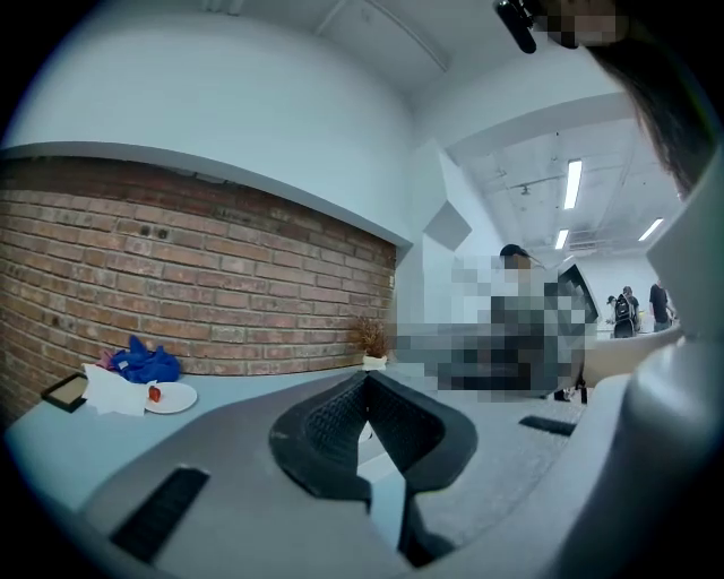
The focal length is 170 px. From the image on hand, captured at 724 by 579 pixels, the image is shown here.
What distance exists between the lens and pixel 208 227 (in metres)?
0.443

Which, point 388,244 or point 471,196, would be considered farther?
point 471,196

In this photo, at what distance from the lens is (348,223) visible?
0.751m

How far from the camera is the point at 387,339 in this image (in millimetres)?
695

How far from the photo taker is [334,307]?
744 mm

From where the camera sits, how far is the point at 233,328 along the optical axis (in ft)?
1.604

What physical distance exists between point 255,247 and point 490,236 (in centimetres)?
325.9

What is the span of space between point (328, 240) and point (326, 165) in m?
0.316

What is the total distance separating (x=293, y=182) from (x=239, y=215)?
0.756 ft

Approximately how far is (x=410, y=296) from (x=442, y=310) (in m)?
0.246

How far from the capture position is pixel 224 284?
0.479 m

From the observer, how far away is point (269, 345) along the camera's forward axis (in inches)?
22.14

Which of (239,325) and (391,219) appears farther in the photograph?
(391,219)

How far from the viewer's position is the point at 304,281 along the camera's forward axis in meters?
0.667

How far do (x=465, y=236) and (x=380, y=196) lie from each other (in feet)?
2.232

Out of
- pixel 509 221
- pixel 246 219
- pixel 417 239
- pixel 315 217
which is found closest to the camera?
pixel 246 219

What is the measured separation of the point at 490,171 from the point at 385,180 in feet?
8.082

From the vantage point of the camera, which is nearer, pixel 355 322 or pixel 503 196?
pixel 355 322

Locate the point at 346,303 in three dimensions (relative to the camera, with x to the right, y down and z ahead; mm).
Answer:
(-77, 69, 788)

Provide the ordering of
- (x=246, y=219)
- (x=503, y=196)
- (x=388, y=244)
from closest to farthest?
(x=246, y=219) → (x=388, y=244) → (x=503, y=196)

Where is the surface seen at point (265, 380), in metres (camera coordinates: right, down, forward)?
(-0.339, 0.318, 0.502)

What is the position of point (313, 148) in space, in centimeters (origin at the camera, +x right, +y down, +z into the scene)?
(-19.8, -56.3, 55.7)

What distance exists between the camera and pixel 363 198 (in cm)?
70.8
